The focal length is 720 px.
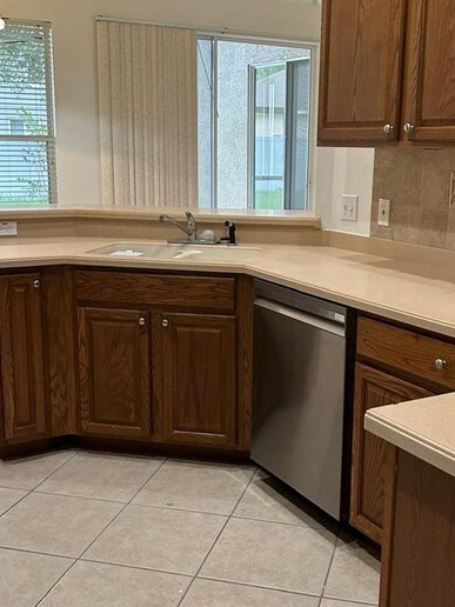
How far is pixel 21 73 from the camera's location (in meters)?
6.04

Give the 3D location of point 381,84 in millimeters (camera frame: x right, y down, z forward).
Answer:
(532, -758, 2438)

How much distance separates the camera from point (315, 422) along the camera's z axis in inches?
100

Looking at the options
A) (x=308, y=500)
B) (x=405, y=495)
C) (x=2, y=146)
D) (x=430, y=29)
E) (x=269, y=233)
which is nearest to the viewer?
(x=405, y=495)

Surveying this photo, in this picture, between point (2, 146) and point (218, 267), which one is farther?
point (2, 146)

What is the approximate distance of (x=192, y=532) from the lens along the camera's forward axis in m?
2.57

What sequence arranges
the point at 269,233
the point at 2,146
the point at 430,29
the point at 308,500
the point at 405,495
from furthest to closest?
1. the point at 2,146
2. the point at 269,233
3. the point at 308,500
4. the point at 430,29
5. the point at 405,495

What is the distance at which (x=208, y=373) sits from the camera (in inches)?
117

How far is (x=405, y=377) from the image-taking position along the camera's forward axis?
6.95ft

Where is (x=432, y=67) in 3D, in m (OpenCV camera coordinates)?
(0.65, -0.75, 2.24)

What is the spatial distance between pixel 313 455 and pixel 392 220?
1.01 m

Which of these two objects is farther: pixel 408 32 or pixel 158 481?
pixel 158 481

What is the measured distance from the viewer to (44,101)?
20.1 feet

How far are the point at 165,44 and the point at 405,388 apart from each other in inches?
199

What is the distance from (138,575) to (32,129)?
185 inches

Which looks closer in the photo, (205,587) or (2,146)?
(205,587)

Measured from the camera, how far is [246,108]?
7092 mm

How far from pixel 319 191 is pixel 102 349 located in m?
1.30

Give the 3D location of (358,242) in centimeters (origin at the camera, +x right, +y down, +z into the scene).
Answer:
(57, -27, 311)

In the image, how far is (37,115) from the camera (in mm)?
6156

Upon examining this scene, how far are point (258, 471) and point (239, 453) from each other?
4.3 inches

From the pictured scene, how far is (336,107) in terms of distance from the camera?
2.65 m

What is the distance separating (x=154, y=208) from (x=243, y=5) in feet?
12.2
